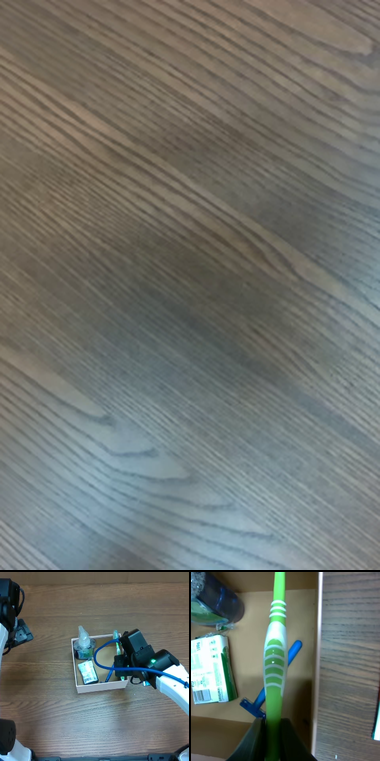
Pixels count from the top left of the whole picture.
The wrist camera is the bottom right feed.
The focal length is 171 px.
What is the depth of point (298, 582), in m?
0.203
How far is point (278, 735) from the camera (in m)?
0.082
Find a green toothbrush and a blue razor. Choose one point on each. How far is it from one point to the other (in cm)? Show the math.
Green toothbrush: pixel (275, 655), depth ≈ 8.8 cm
Blue razor: pixel (294, 650), depth ≈ 21.7 cm
Difference in the image plane ≈ 3.1 cm
Depth difference = 21.7 − 8.8 = 12.9 cm
Total distance = √(difference in the image plane² + depth difference²) = √(3.1² + 12.9²) = 13.3 cm
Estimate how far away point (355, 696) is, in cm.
20.9
